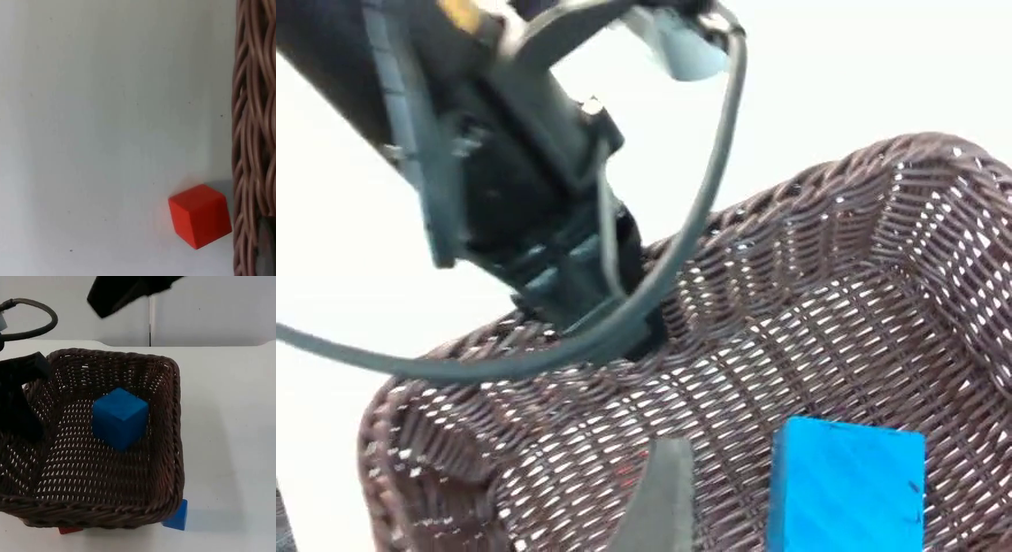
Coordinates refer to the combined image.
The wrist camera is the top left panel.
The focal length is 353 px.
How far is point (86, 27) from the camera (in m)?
0.21
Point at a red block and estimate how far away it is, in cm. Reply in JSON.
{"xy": [199, 215], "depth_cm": 22.9}
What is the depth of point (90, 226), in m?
0.23
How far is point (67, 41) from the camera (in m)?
0.20
